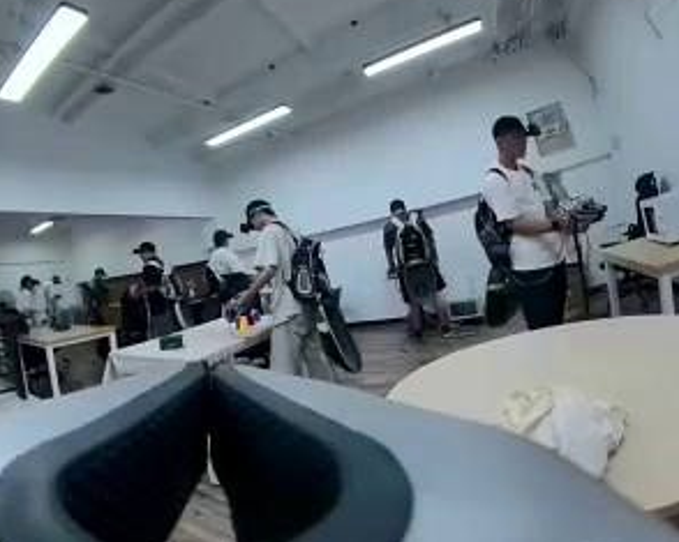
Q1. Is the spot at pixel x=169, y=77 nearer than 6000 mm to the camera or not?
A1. Yes.

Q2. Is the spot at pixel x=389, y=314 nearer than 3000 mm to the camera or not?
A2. No.

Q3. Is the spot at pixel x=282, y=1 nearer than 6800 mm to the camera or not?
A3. Yes.

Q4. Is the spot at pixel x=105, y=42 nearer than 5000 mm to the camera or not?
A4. Yes.

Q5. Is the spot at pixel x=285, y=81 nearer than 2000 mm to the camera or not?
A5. No.

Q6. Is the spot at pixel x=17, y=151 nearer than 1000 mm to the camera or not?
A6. No.

